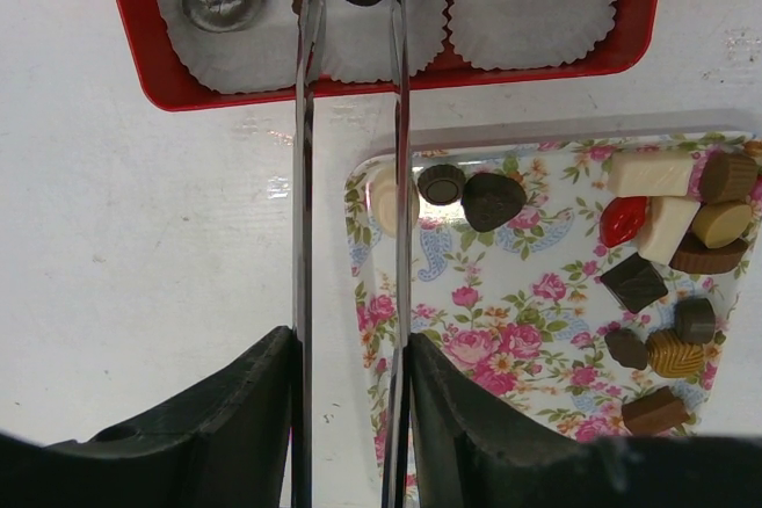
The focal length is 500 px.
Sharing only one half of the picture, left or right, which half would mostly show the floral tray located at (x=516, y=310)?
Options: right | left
right
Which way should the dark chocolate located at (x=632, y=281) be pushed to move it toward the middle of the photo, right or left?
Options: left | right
left
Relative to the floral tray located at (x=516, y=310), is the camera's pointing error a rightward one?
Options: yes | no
no
